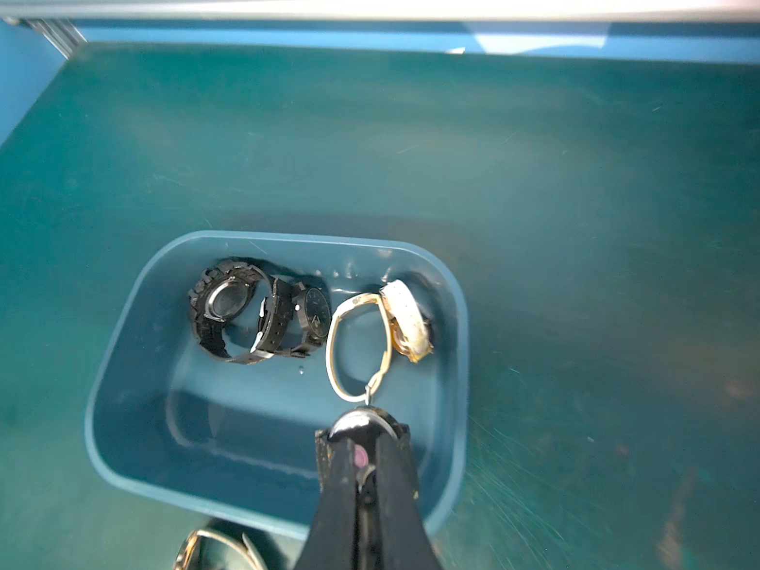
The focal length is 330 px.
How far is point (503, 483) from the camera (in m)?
0.221
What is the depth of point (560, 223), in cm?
28.4
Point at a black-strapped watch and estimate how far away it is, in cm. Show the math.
Position in the image: (222, 292)
Opposite edges: (188, 292), (284, 333)
Size in pixels = sqrt((284 - 188)^2 + (333 - 292)^2) = 104 px
Actual size ≈ 8.1 cm
Depth = focal length * actual size / size in pixels = 330 * 8.1 / 104 = 25.7 cm
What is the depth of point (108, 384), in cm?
22.2
